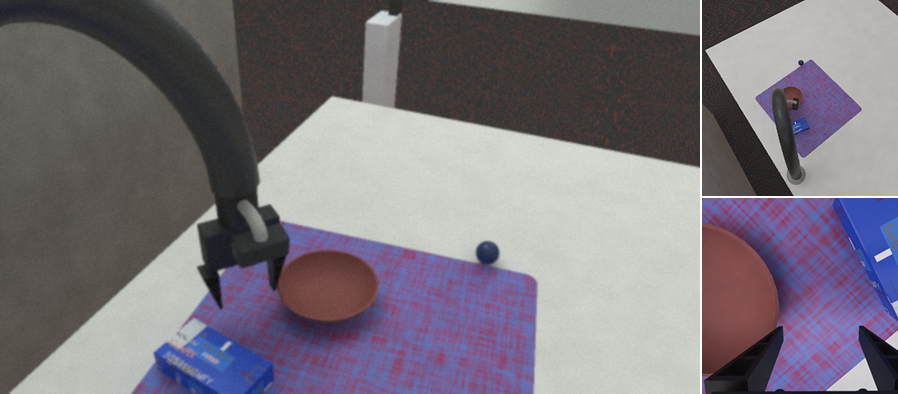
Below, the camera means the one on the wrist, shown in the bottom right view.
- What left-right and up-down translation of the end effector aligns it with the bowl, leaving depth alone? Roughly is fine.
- 108 millimeters left / 25 millimeters up
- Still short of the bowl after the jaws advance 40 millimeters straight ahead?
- No
